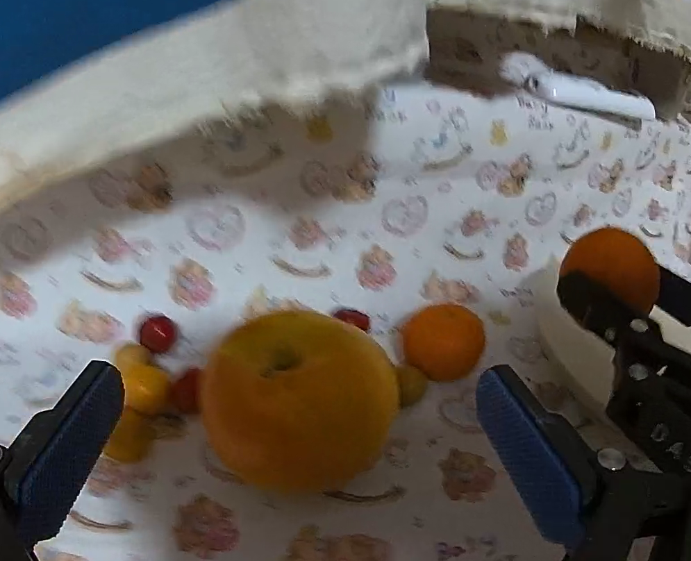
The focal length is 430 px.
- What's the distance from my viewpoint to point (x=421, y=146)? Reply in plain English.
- Somewhere near 26.8cm.
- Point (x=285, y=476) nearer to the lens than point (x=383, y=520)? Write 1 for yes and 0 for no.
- 1
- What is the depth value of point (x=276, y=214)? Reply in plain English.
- It's 27.1cm away.
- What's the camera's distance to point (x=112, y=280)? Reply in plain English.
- 25.6cm.
